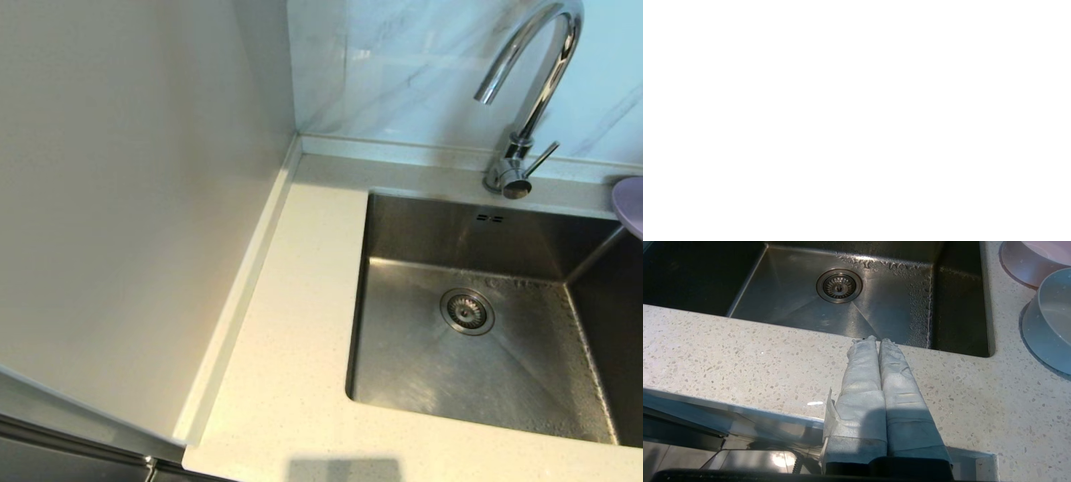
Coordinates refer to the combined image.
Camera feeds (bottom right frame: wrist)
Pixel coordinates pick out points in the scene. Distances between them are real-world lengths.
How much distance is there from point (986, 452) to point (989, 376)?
0.257 feet

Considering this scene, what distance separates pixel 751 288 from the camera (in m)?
0.558

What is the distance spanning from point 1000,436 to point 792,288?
507mm

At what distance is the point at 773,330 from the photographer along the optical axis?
0.241m

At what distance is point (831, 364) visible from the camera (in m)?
0.222

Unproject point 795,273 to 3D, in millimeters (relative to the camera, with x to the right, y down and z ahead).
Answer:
(-155, -223, 573)

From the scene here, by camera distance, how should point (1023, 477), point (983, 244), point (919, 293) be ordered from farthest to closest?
1. point (919, 293)
2. point (983, 244)
3. point (1023, 477)

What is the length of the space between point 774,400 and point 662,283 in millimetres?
351

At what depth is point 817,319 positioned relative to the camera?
50.5 cm

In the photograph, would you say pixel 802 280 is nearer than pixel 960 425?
No

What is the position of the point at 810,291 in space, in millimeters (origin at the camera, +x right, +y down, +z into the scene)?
(-110, -167, 543)

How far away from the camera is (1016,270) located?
0.296m

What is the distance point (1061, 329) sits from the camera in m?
0.260

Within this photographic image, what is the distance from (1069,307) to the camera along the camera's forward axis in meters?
0.266

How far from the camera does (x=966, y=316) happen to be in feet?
1.111

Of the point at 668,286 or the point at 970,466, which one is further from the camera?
the point at 668,286

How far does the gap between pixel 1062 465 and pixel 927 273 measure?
0.475 metres
